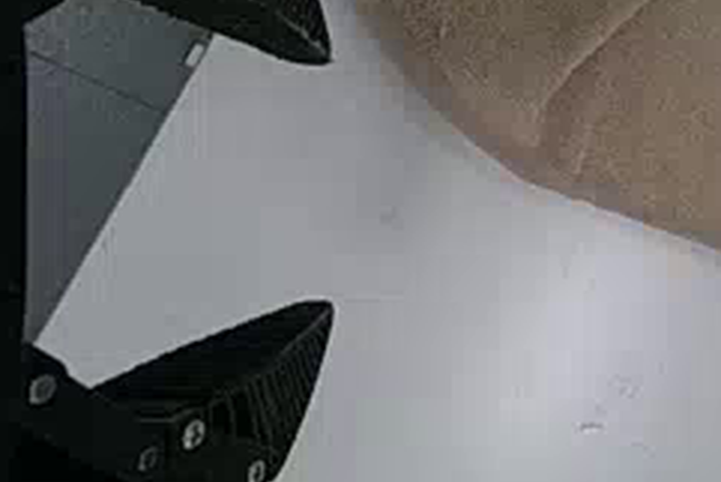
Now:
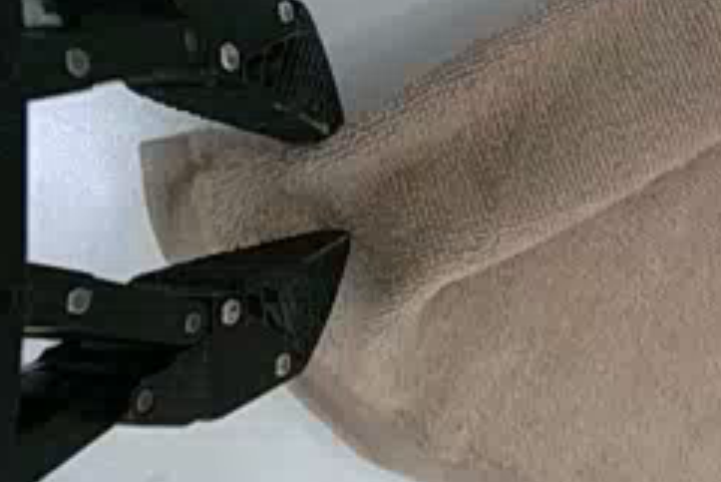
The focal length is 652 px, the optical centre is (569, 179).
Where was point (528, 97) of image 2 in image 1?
out of view
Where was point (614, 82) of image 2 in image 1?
out of view
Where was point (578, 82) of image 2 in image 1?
out of view
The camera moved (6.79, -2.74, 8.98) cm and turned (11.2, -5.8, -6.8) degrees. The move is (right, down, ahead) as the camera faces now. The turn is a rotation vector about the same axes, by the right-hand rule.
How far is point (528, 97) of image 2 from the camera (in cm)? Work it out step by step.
In image 1: out of view, so can't triangulate
Depth: about 21.6 cm
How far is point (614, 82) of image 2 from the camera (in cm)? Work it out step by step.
In image 1: out of view, so can't triangulate
Depth: about 22.3 cm
